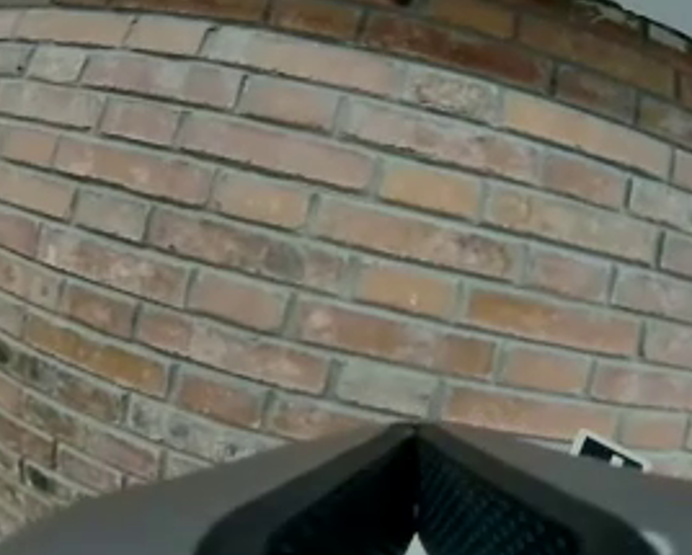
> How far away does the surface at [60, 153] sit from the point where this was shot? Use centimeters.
44
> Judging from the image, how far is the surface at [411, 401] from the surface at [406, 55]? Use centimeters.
38
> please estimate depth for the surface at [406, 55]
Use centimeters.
38
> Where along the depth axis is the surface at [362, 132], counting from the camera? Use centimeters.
39
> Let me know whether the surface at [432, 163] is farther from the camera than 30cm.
Yes.
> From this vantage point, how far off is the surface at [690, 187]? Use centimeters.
36
